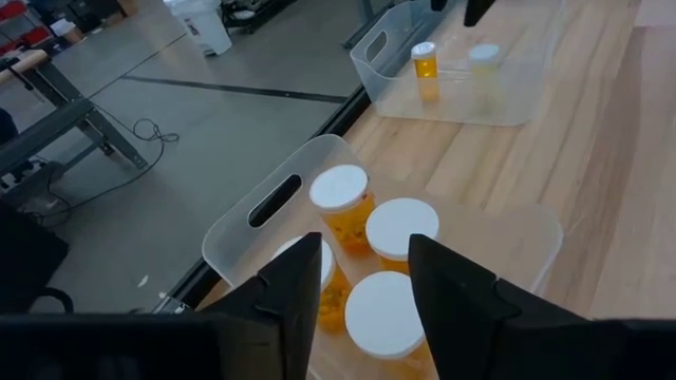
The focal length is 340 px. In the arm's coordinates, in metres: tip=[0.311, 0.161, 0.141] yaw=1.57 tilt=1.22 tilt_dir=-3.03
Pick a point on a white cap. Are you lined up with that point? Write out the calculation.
White cap: pixel (383, 322)
Going straight down, the gripper lands at: (416, 360)
Gap right in the picture ≈ -0.014 m
Gap up in the picture ≈ 0.021 m
Picture right, in the arm's axes = (cos(yaw), sin(yaw)) = (cos(1.57), sin(1.57)) = (0.001, 1.000)
Picture up, in the arm's axes = (-sin(yaw), cos(yaw)) = (-1.000, 0.001)
Move = gap right × picture right + gap up × picture up = -0.014 × (0.001, 1.000) + 0.021 × (-1.000, 0.001) = (-0.021, -0.014) m
Target = tip + move = (0.311, 0.161) + (-0.021, -0.014) = (0.290, 0.147) m
Distance to move = √((-0.021)² + (-0.014)²) = 0.025 m
Lined up (within 0.02 m)? 0.025 ≥ 0.02, so no
